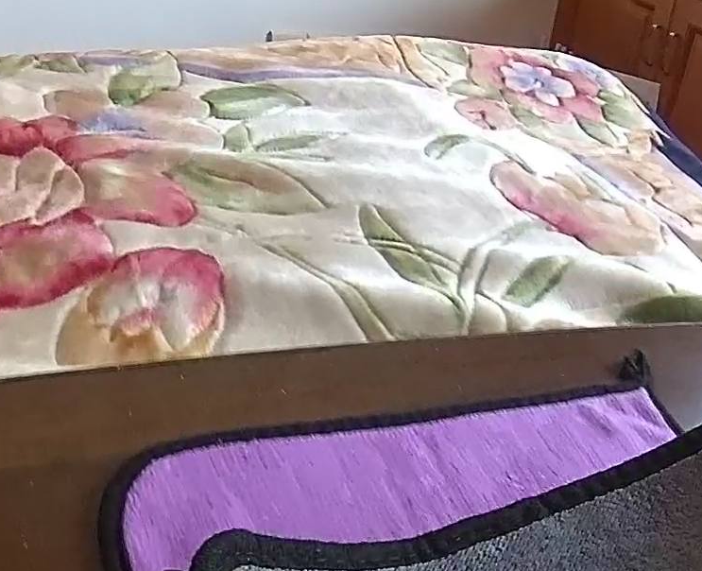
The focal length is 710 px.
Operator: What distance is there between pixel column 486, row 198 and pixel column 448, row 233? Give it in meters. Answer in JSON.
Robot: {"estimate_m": 0.077}
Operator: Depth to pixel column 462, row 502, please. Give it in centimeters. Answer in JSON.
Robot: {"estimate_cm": 26.6}
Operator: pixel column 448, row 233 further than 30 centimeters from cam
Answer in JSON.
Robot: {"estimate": true}
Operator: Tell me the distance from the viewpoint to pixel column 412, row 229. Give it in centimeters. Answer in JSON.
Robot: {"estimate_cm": 48.8}
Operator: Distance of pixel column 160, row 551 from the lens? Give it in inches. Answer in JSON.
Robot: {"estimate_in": 8.6}
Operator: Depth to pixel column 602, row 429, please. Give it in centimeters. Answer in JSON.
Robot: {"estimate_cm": 32.3}
